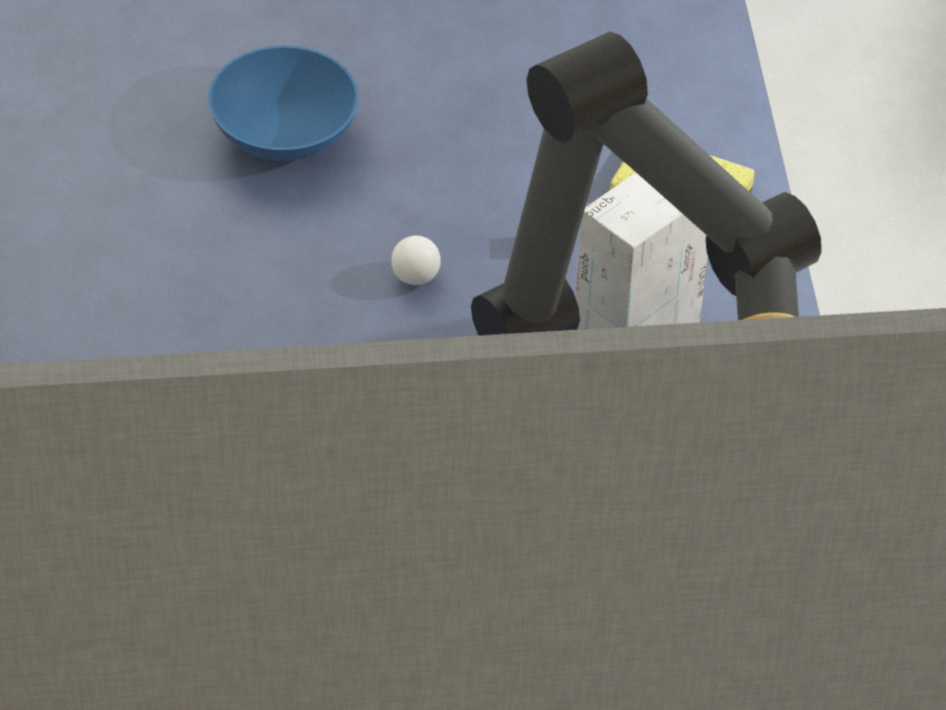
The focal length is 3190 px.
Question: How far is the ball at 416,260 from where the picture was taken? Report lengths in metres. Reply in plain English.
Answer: The ball at 416,260 lies at roughly 2.76 metres from the camera.

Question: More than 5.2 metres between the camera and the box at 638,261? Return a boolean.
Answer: false

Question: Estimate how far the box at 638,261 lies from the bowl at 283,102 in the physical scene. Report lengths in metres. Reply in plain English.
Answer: The 3D distance between the bowl at 283,102 and the box at 638,261 comes to 0.47 metres.

